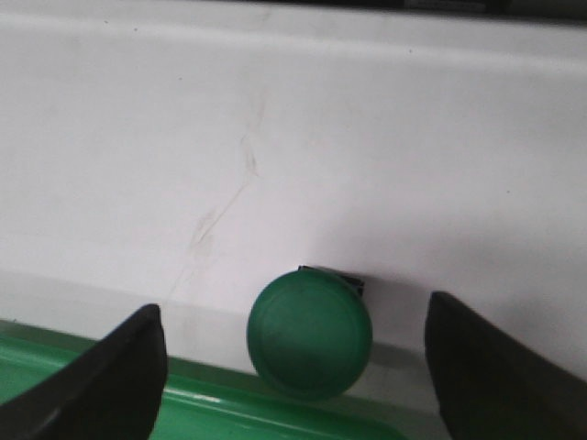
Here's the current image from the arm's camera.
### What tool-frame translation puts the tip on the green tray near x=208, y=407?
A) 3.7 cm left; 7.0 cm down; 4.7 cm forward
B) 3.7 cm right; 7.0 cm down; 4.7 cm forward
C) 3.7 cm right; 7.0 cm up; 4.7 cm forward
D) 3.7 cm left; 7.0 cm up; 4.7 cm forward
A

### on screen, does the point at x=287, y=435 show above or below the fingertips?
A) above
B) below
B

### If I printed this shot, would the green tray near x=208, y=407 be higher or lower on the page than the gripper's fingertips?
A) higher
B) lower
B

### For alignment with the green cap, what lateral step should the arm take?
0.2 cm right.

